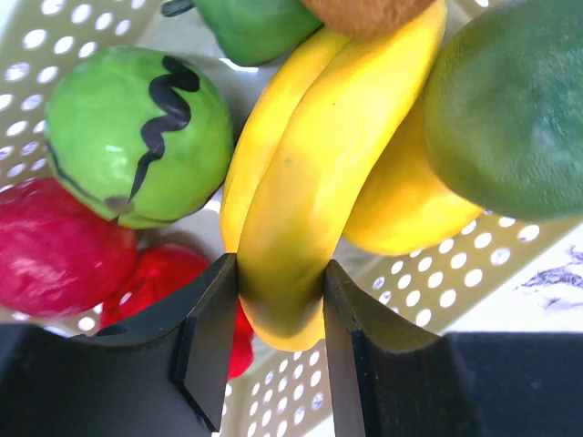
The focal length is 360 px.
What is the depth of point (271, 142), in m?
0.140
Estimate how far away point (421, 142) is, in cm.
15.8
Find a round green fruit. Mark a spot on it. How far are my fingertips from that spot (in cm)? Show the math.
Where the fingertips would meet: pixel (278, 267), depth: about 14.9 cm
Round green fruit: pixel (140, 129), depth: about 13.2 cm
Forward = object depth - fingertip depth = 13.2 - 14.9 = -1.7 cm
Right of the fingertips: about -5.1 cm
Down from the fingertips: about -5.3 cm
Distance = sqrt(forward^2 + right^2 + down^2) = sqrt((-1.7)^2 + (-5.1)^2 + (-5.3)^2) = 7.5 cm
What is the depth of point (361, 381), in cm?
6.5
